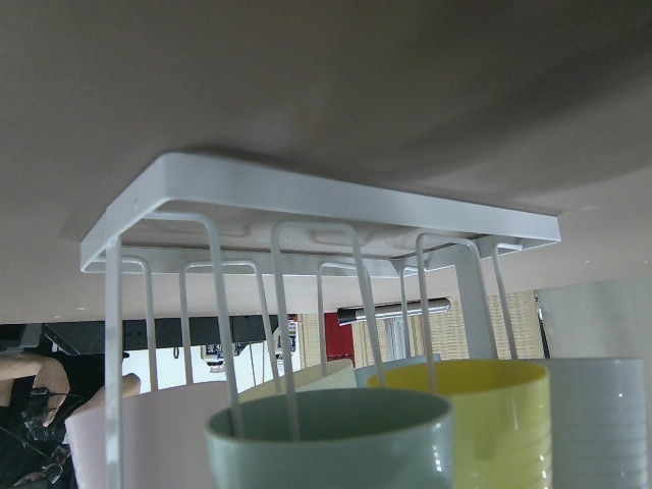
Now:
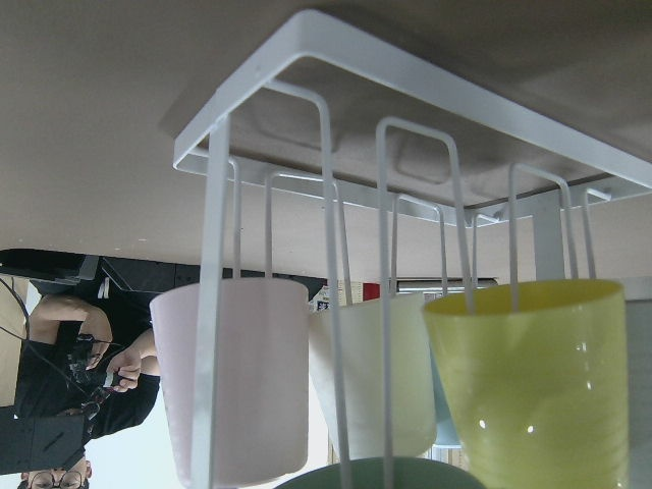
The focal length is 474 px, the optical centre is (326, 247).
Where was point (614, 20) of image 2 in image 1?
[472, 135]
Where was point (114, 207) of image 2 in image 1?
[40, 290]
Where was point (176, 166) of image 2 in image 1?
[84, 270]
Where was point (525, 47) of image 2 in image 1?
[397, 158]
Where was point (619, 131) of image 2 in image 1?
[514, 200]
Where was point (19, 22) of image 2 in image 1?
out of view
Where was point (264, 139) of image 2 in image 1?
[172, 234]
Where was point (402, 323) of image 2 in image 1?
hidden
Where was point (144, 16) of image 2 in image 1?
[7, 168]
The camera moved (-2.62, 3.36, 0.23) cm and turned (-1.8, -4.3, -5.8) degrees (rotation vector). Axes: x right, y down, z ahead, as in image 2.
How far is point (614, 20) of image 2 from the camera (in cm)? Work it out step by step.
In image 1: (472, 135)
Lens distortion: small
Corrected for the turn = (472, 135) rotated by (1.8, 4.3, 5.8) degrees = (525, 134)
Shift in y = 134 - 20 = 114 px
Pixels from centre = 134 - 247 = -113 px
Depth = (focal length * move down - pixels from centre * move ahead) / shift = (474 * 3.36 - (-113) * 0.23) / 114 = (1592.64 - (-25.99)) / 114 = 1618.63 / 114 = 14.2 cm
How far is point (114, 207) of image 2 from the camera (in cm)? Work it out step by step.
In image 1: (40, 290)
Lens distortion: small
Corrected for the turn = (40, 290) rotated by (1.8, 4.3, 5.8) degrees = (85, 247)
Shift in y = 247 - 207 = 40 px
Pixels from centre = 247 - 247 = 0 px
Depth = (focal length * move down - pixels from centre * move ahead) / shift = (474 * 3.36 - 0 * 0.23) / 40 = (1592.64 - 0) / 40 = 1592.64 / 40 = 39.8 cm
